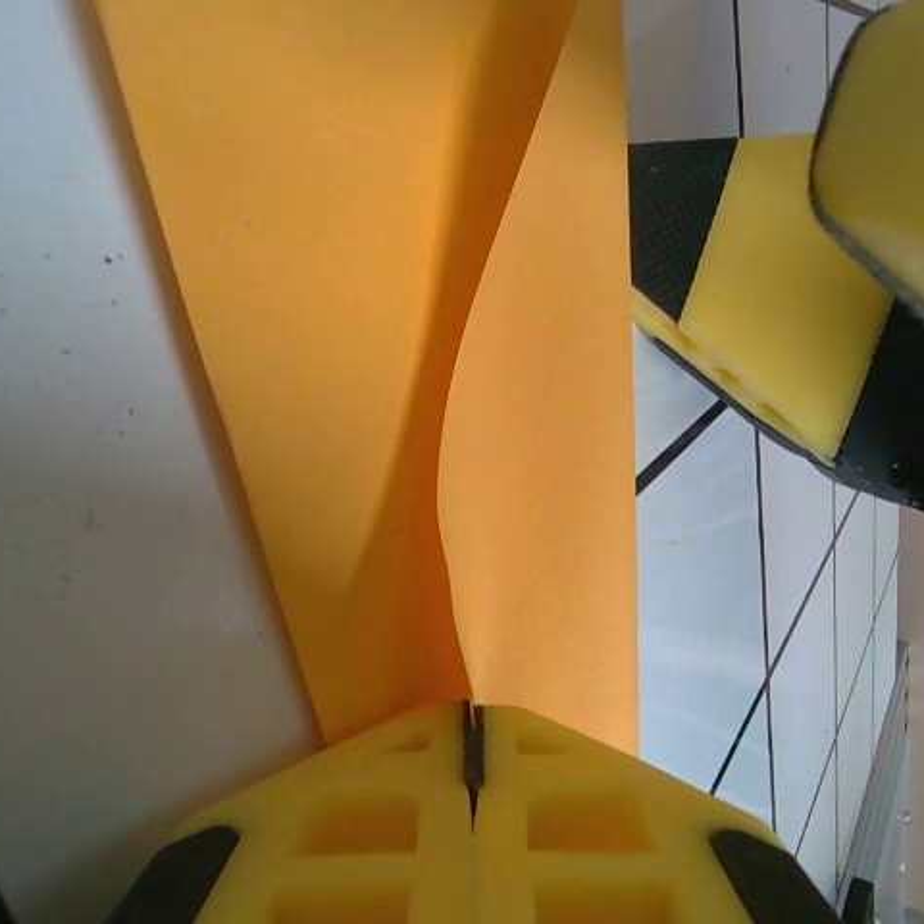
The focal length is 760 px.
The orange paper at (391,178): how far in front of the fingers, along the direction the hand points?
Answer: 0.9 inches
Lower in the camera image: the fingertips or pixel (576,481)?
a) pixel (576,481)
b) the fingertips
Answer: b) the fingertips
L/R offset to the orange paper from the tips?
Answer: 0.4 inches to the left
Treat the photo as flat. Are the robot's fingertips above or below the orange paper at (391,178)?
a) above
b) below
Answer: b) below
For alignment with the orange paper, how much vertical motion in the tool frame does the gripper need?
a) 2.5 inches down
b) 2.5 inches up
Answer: b) 2.5 inches up
